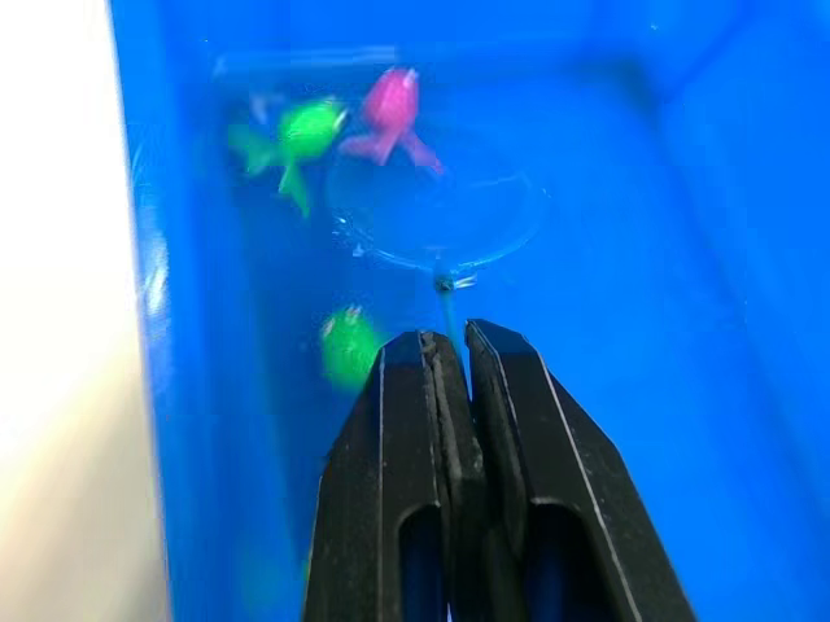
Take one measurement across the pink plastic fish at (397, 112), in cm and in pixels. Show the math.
Actual size: about 2.8 cm
Edge pixels: (392, 149), (403, 70)
Apparent size = sqrt((403 - 392)^2 + (149 - 70)^2) = 80 px
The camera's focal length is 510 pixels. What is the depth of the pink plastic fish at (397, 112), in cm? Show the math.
Distance = focal length * actual size / apparent size = 510 * 2.8 / 80 = 17.9 cm
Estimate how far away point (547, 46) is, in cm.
20.4
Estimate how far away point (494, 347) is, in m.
0.077
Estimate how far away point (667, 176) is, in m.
0.202
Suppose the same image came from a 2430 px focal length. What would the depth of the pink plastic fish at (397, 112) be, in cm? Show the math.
Distance = focal length * actual size / apparent size = 2430 * 2.8 / 80 = 85.0 cm
